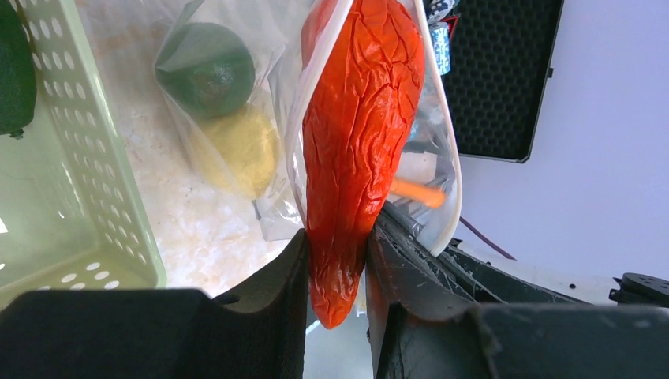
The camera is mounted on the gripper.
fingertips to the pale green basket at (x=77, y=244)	8 inches
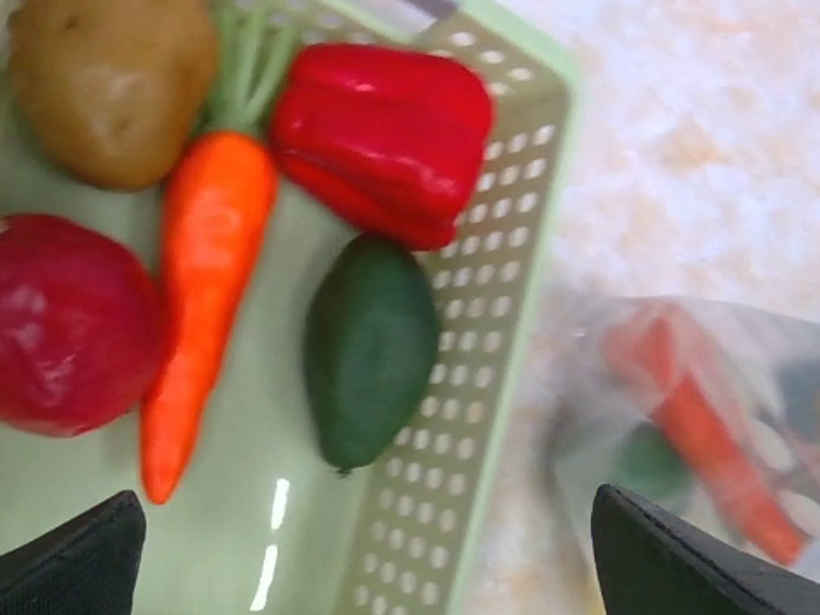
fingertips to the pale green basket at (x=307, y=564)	8 inches
